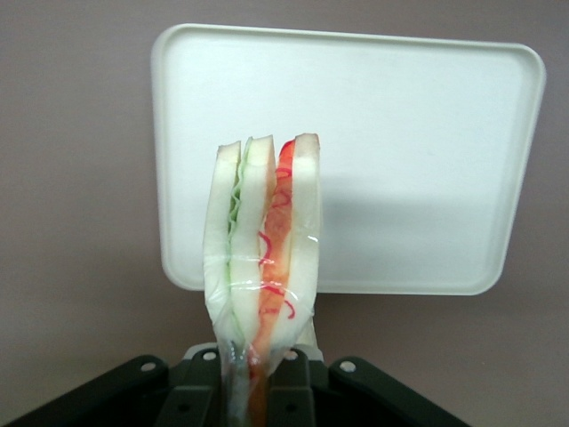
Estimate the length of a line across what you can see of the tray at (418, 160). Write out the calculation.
Actual span ≈ 27.1 cm
Opposite edges: (344, 293), (349, 34)
Apparent span = √((349 − 344)² + (293 − 34)²) = 259 px
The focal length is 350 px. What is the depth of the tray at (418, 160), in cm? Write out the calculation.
Depth = focal length × actual span / apparent span = 350 × 27.1 / 259 = 36.6 cm
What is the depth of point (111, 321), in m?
0.399
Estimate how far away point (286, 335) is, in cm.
11.4
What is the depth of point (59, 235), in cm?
37.0
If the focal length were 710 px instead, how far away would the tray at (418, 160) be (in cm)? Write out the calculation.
Depth = focal length × actual span / apparent span = 710 × 27.1 / 259 = 74.3 cm
